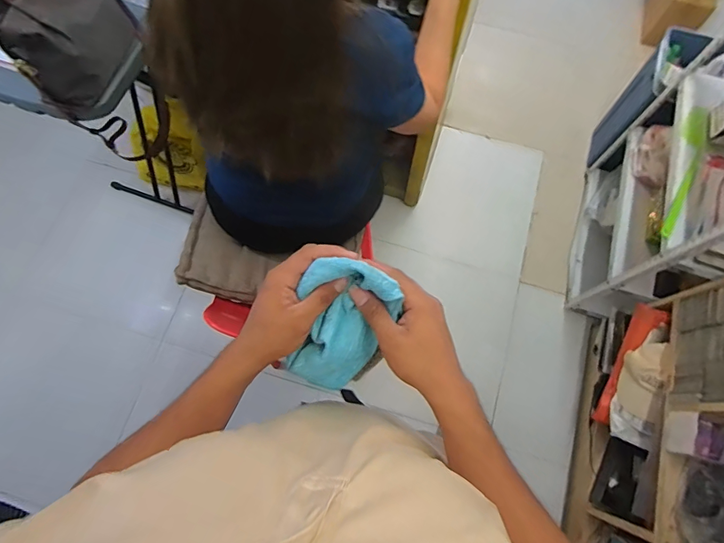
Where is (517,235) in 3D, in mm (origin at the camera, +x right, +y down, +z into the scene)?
(573, -133, 1554)

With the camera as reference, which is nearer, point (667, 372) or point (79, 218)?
point (667, 372)

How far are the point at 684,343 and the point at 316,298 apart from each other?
104.2cm

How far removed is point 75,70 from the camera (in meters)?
0.866

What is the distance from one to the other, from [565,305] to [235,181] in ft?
4.120

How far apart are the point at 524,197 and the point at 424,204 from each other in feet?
1.219

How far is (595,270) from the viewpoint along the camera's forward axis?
59.07 inches

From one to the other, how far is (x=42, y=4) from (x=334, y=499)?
3.392 ft

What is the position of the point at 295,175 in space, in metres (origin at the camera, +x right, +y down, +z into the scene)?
(-0.111, -0.160, 0.703)

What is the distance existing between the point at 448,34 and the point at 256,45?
42.7cm

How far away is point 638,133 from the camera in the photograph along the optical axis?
4.432 ft

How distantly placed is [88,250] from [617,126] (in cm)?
204.6

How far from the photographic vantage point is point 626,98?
57.12 inches

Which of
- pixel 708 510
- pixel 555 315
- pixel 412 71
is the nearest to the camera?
pixel 412 71

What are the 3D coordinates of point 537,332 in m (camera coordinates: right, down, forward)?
(0.632, 0.219, 1.522)

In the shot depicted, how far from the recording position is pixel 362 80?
60.0cm

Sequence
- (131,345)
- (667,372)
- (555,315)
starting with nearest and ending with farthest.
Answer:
(667,372)
(555,315)
(131,345)

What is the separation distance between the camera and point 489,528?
0.876 ft

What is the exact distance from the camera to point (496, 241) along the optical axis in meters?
1.571

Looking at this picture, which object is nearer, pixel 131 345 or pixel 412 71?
pixel 412 71

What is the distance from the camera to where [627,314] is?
1242mm

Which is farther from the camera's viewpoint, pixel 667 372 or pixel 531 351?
pixel 531 351

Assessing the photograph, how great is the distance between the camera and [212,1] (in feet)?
1.737
